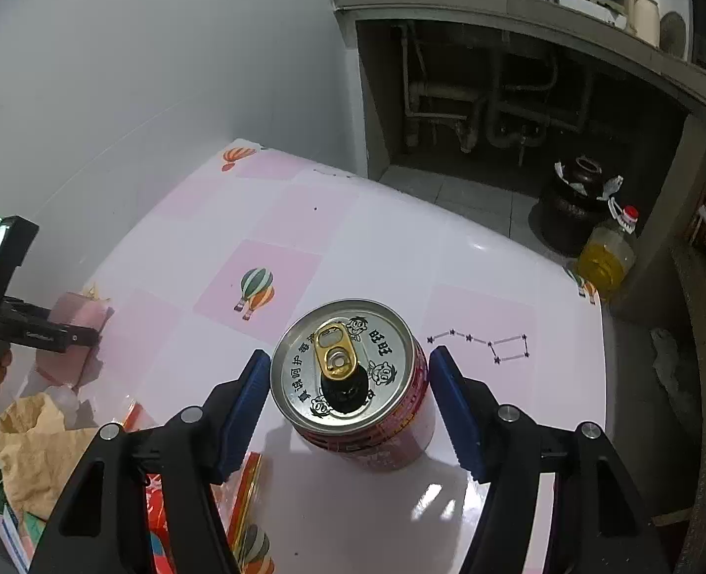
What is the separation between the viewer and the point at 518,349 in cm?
20.2

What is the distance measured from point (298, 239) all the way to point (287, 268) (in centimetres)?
3.9

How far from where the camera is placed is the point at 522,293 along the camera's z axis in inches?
9.14

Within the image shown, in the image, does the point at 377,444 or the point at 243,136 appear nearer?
the point at 377,444

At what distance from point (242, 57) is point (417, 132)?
101.0 cm

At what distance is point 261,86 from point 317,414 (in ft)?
2.184

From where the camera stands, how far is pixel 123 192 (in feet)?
1.146

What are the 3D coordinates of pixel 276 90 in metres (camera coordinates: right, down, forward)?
(-0.174, -0.446, 0.574)

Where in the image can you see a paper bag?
(40, 448)

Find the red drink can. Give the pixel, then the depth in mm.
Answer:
(367, 389), 97 mm

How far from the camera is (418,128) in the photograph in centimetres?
125.7

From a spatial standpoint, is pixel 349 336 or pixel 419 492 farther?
pixel 419 492

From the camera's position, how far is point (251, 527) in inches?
5.47

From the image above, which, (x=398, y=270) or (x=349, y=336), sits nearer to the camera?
(x=349, y=336)

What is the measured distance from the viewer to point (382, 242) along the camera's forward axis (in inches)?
11.19

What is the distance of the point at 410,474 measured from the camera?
158mm

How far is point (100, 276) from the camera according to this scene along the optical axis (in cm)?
29.7

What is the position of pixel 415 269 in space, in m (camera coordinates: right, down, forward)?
(0.054, -0.015, 0.260)

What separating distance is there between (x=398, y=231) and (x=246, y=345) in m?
0.175
